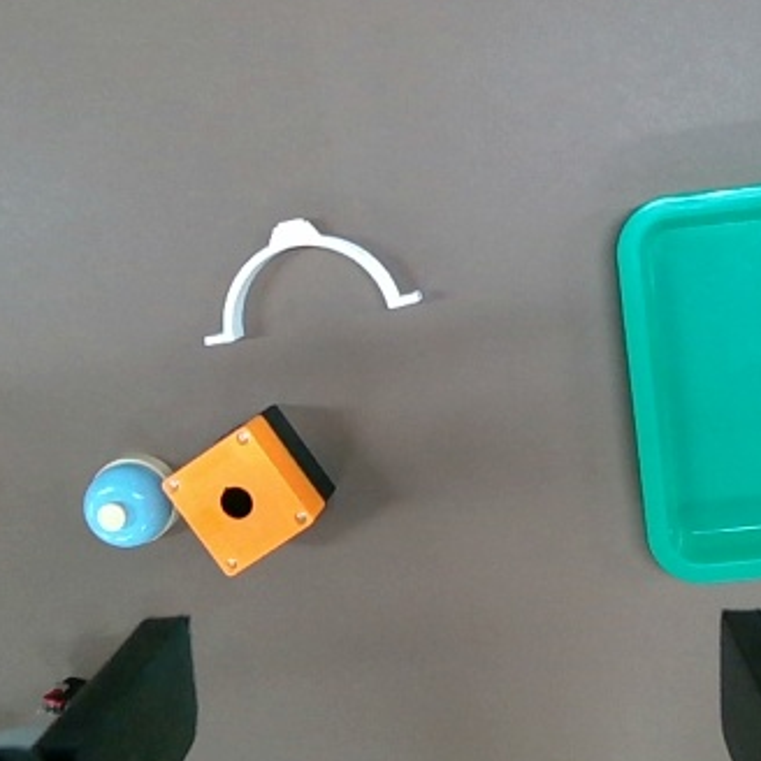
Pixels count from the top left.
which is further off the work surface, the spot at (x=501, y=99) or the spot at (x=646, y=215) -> The spot at (x=646, y=215).
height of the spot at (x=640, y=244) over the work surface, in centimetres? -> About 2.4 centimetres.
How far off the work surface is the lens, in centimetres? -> About 60.9 centimetres.
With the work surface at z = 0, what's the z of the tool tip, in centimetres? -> About 45.5 centimetres.
